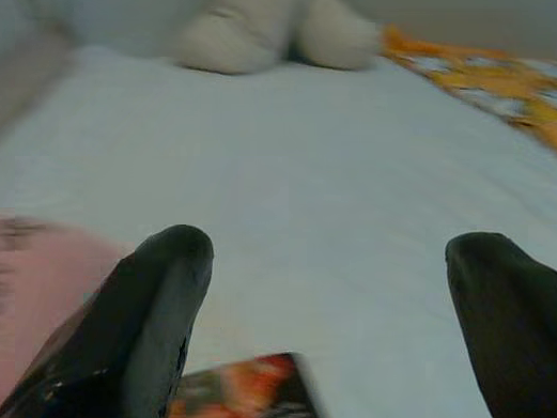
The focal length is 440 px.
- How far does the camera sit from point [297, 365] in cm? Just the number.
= 27.8
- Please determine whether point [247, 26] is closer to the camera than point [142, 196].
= no
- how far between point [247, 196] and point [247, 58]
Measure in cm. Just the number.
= 51.9
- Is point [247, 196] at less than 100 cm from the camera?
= yes
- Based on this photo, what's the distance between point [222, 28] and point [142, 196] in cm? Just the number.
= 55.9
